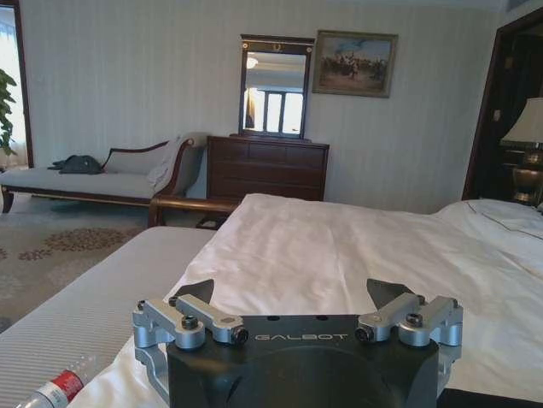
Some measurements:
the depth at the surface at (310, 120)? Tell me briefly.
The distance from the camera to the surface at (310, 120) is 11.7 feet.

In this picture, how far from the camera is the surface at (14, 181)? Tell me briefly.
From the viewpoint of this photo, the surface at (14, 181) is 10.2 feet away.

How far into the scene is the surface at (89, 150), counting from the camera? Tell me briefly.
In camera coordinates, the surface at (89, 150) has a depth of 12.2 feet.

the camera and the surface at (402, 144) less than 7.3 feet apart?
No

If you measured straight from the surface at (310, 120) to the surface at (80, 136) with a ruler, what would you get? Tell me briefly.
The surface at (310, 120) and the surface at (80, 136) sit about 8.2 feet from each other.

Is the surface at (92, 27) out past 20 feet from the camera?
No

